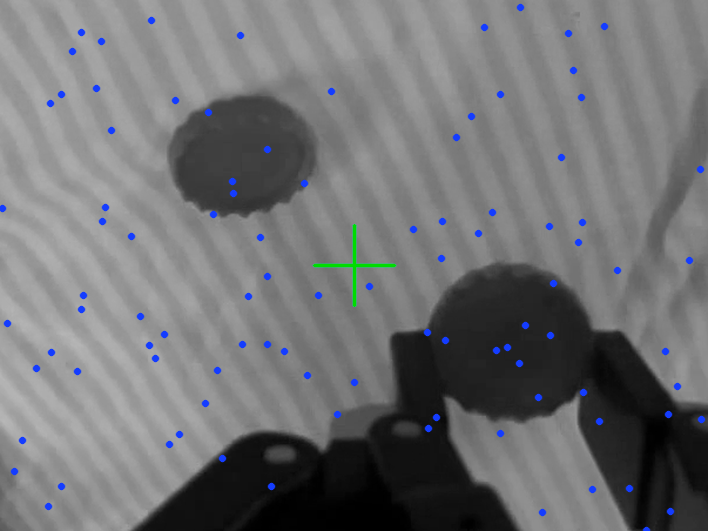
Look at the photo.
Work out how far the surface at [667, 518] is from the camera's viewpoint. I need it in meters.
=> 0.127
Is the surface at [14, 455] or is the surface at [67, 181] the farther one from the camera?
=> surface at [14, 455]
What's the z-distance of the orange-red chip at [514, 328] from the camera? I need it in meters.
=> 0.151
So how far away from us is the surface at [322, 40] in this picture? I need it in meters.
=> 0.177
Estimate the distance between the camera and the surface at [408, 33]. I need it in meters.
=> 0.176
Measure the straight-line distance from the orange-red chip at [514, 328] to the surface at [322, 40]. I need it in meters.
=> 0.071
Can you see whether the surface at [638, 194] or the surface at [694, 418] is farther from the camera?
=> surface at [638, 194]
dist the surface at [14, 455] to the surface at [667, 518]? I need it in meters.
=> 0.181
